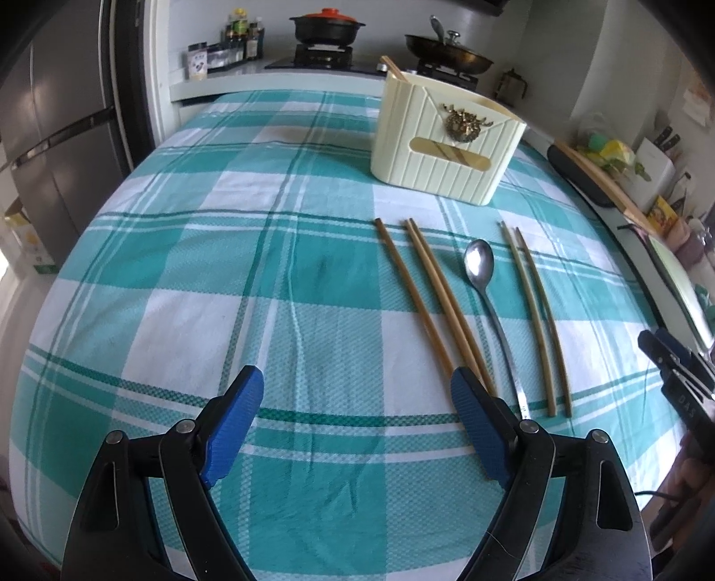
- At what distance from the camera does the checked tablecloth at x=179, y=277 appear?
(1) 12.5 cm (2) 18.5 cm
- 2
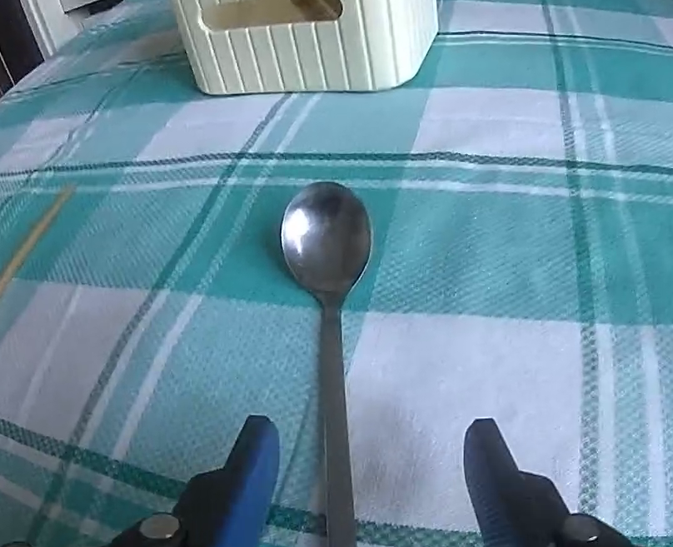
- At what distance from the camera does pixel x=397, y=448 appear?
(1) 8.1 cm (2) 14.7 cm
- 2
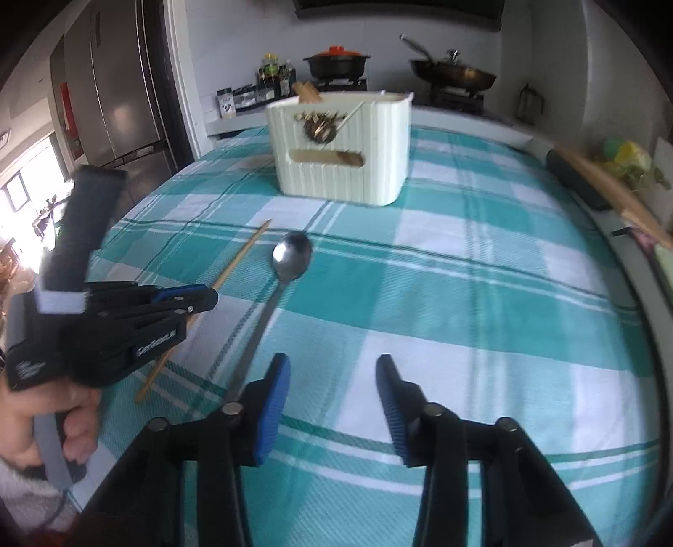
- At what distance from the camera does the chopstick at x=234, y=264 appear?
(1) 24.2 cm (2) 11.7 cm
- 1
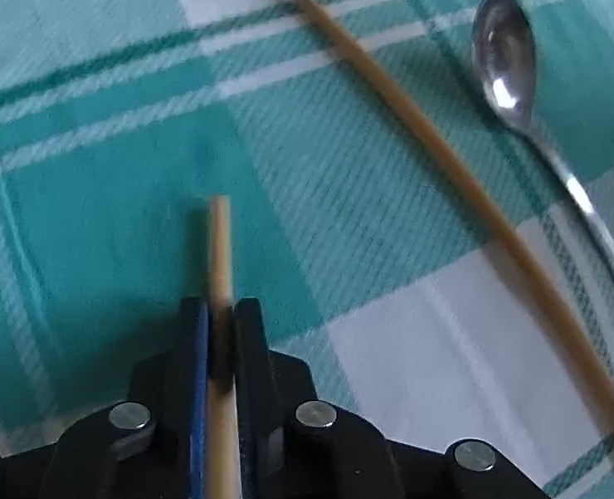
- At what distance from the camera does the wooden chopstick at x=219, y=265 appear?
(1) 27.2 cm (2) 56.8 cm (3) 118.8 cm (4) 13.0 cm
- 4
